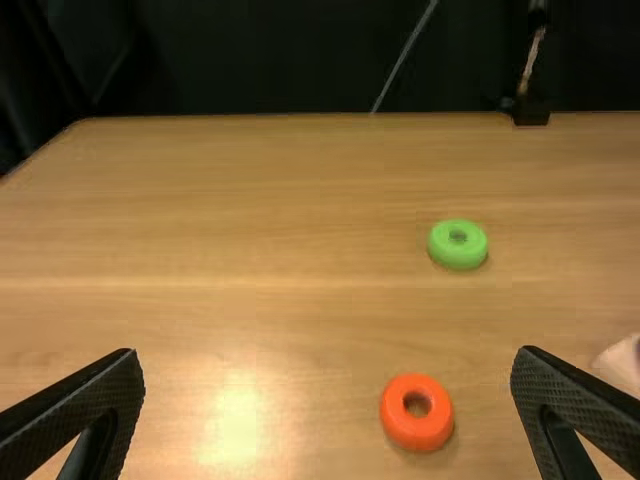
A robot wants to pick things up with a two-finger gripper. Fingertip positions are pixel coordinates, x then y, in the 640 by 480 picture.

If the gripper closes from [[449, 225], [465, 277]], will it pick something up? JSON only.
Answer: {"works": true}

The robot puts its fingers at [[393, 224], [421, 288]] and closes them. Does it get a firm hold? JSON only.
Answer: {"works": false, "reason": "misses"}

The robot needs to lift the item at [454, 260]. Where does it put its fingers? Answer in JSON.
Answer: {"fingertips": [[415, 240], [498, 260]]}

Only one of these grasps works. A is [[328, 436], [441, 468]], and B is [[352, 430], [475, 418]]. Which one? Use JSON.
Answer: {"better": "B", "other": "slips"}

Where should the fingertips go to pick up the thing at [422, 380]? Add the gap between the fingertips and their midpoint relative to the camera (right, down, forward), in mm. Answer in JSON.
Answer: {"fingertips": [[364, 399], [469, 439]], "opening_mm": 64, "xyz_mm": [55, 108, 233]}

